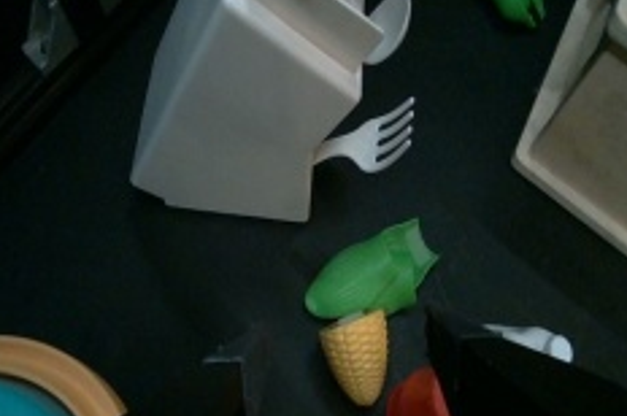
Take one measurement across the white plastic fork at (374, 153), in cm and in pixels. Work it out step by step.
Actual size ≈ 2.2 cm
Edge pixels: (361, 126), (383, 169)
Apparent size = √((383 - 361)² + (169 - 126)²) = 48 px
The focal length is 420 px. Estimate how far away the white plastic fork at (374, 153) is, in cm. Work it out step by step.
Distance from the camera = focal length × actual size / apparent size = 420 × 2.2 / 48 = 19.3 cm
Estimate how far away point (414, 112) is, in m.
0.303
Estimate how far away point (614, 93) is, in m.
0.228
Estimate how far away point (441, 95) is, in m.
0.309
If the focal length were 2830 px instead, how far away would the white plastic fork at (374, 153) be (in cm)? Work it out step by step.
Distance from the camera = focal length × actual size / apparent size = 2830 × 2.2 / 48 = 129.7 cm
